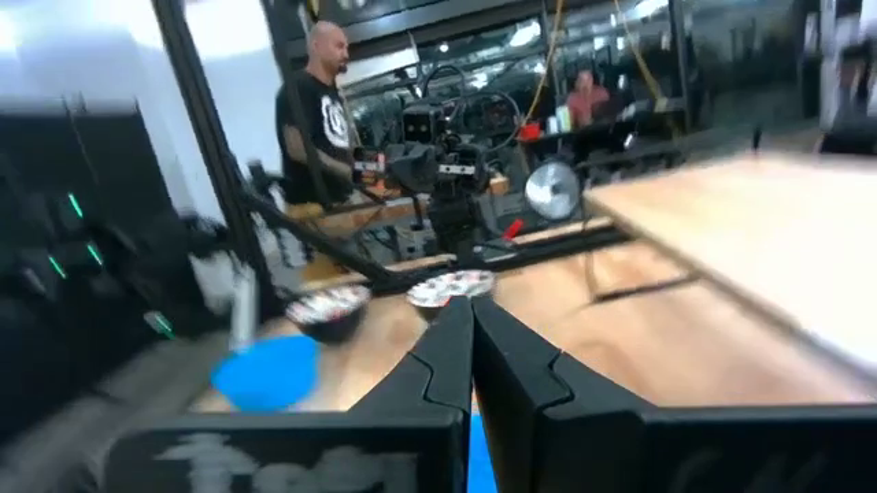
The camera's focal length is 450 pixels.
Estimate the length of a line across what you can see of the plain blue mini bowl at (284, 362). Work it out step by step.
True size ~ 11.4 cm
Edge pixels: (211, 382), (316, 370)
Size in the image = sqrt((316 - 211)**2 + (382 - 370)**2) = 106 px
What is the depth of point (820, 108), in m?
3.566
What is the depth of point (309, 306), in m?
0.666
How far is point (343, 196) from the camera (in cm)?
200.5
